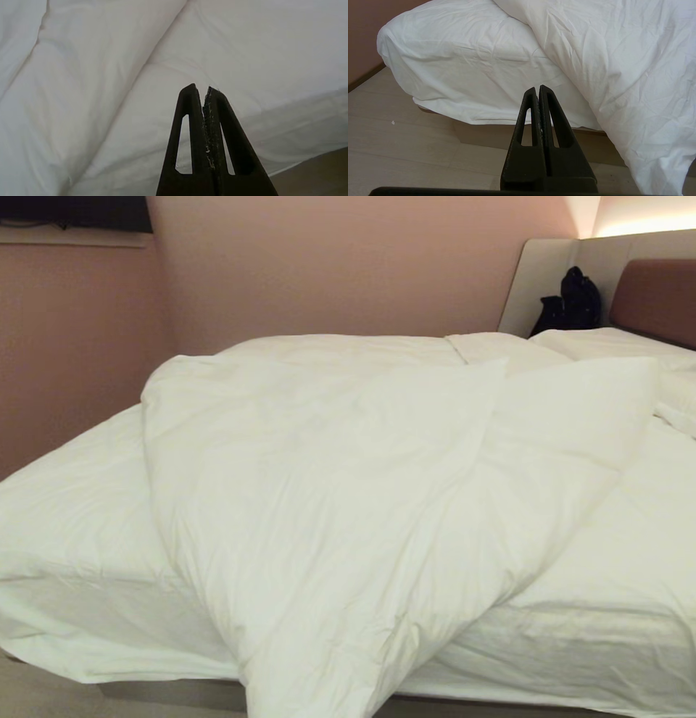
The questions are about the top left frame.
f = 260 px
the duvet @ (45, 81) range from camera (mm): 418
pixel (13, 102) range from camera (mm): 401
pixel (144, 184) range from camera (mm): 450
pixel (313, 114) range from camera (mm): 410
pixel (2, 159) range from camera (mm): 374
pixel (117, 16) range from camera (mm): 446
